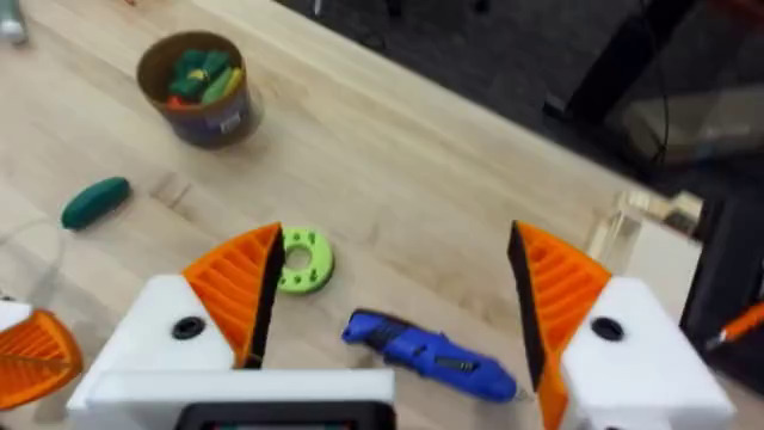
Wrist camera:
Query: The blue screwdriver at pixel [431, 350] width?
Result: A gripper closing on the blue screwdriver at pixel [431, 350] needs an opening of about 4.9 centimetres.
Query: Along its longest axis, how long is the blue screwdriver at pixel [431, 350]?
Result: In real life, the blue screwdriver at pixel [431, 350] is about 20.1 centimetres long.
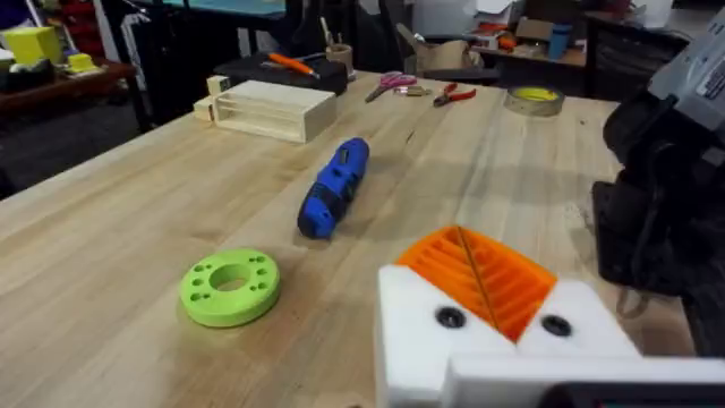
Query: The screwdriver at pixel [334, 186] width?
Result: A gripper closing on the screwdriver at pixel [334, 186] needs an opening of about 5.0 centimetres.
